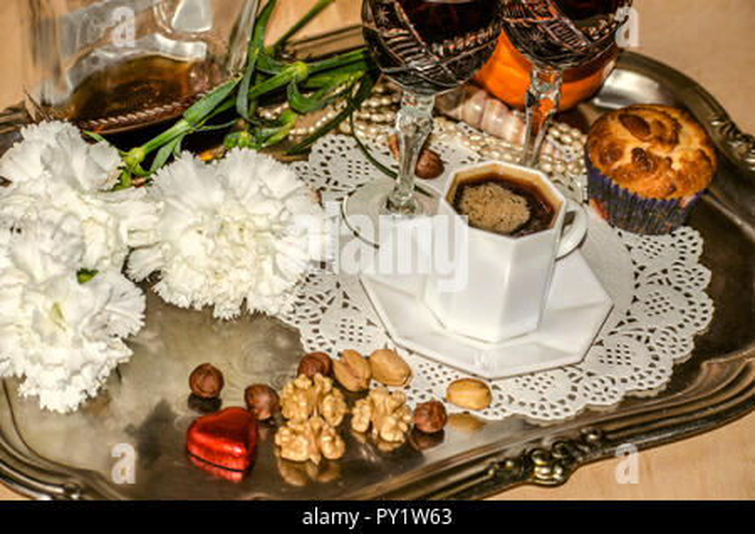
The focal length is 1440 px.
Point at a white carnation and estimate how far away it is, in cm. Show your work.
Pixel: (232, 234)
Endpoints: (130, 257), (322, 214)
Size in pixels = √((322 - 130)² + (257 - 214)²) = 197 px
Actual size ≈ 9.8 cm
Distance = focal length · actual size / size in pixels = 1440 · 9.8 / 197 = 71.6 cm
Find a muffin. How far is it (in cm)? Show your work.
Pixel: (648, 167)
Endpoints: (604, 217), (690, 116)
Size in pixels = √((690 - 604)² + (217 - 116)²) = 133 px
Actual size ≈ 7.7 cm
Distance = focal length · actual size / size in pixels = 1440 · 7.7 / 133 = 83.4 cm
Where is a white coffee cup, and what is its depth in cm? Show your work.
Pixel: (499, 262)
Endpoints: (460, 333), (546, 177)
Size in pixels = √((546 - 460)² + (333 - 177)²) = 178 px
Actual size ≈ 9.0 cm
Distance = focal length · actual size / size in pixels = 1440 · 9.0 / 178 = 72.8 cm
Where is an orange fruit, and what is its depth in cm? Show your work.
Pixel: (519, 71)
Endpoints: (477, 74), (606, 78)
Size in pixels = √((606 - 477)² + (78 - 74)²) = 129 px
Actual size ≈ 7.8 cm
Distance = focal length · actual size / size in pixels = 1440 · 7.8 / 129 = 87.1 cm
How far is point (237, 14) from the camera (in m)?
0.888
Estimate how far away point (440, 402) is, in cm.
71.8
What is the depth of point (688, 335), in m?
0.766
